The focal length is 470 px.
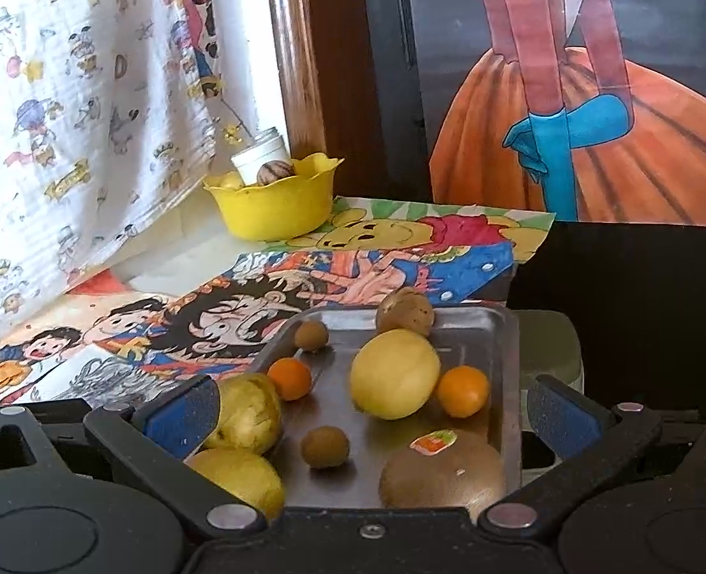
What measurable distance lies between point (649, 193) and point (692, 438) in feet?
2.917

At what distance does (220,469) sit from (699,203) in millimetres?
927

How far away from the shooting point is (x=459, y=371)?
29.7 cm

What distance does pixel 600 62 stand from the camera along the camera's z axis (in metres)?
0.715

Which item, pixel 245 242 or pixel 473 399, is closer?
pixel 473 399

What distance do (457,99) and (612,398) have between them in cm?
76.6

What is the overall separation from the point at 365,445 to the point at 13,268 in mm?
446

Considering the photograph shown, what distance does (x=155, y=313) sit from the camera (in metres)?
0.526

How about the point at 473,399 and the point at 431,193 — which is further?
the point at 431,193

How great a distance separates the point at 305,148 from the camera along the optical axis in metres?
0.810

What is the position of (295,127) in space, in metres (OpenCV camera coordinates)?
(-0.103, -0.278, 0.800)

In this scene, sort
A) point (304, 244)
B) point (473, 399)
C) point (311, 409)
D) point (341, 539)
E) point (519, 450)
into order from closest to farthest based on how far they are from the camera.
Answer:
point (341, 539) < point (519, 450) < point (473, 399) < point (311, 409) < point (304, 244)

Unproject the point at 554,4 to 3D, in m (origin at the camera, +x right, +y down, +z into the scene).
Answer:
(0.366, -0.514, 0.706)

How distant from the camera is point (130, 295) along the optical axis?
586 mm

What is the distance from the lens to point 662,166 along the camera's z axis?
742 mm

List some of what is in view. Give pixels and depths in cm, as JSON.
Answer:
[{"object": "pear-like fruit", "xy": [248, 412], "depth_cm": 26.9}, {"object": "brown stickered fruit", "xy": [442, 471], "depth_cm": 20.4}, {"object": "metal tray", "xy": [502, 367], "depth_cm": 32.1}, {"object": "yellow bowl", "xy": [276, 203], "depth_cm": 64.6}, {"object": "large yellow fruit", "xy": [395, 374], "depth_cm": 28.8}]

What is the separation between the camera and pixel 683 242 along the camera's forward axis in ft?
2.552

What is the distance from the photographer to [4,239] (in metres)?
0.435
